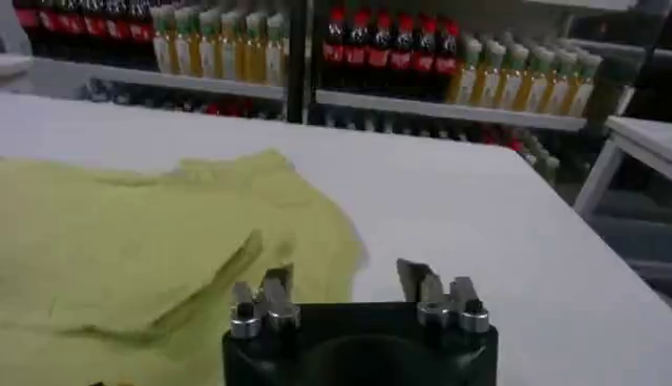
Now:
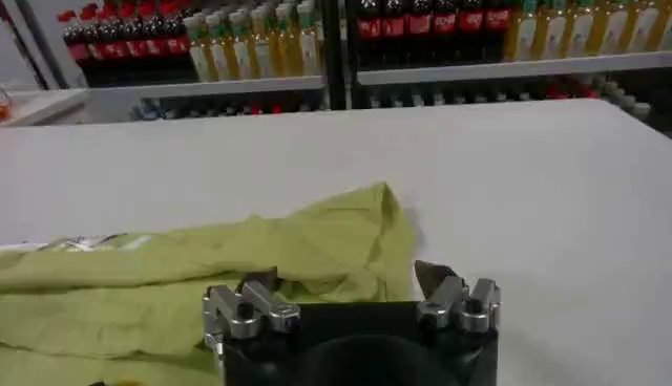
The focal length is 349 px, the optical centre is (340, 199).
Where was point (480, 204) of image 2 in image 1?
[400, 220]
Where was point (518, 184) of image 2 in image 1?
[433, 208]
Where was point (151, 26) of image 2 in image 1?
[115, 8]
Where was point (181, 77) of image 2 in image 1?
[140, 64]
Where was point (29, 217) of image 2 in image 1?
out of view
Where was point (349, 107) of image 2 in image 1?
[305, 121]
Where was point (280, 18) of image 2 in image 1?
[250, 27]
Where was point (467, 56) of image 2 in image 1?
[417, 93]
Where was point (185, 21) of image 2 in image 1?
[152, 10]
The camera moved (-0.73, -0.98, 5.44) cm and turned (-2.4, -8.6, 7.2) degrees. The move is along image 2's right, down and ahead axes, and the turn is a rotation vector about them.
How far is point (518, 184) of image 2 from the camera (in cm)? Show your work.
In image 1: (433, 208)
Lens distortion: small
Corrected for the turn = (433, 208) rotated by (2.4, 8.6, -7.2) degrees = (491, 178)
Parallax in x = 491 - 518 = -27 px
Pixels from centre = 491 - 340 = 151 px
Depth = (focal length * move right - pixels from centre * move ahead) / parallax = (349 * (-0.73) - 151 * 5.44) / (-27) = (-254.77 - 821.44) / (-27) = -1076.21 / (-27) = 39.9 cm
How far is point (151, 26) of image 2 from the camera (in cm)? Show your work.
In image 1: (115, 8)
Lens distortion: small
Corrected for the turn = (115, 8) rotated by (2.4, 8.6, -7.2) degrees = (158, 31)
Parallax in x = 158 - 151 = 7 px, too small to triangulate
Estimated depth ~ 107.7 cm
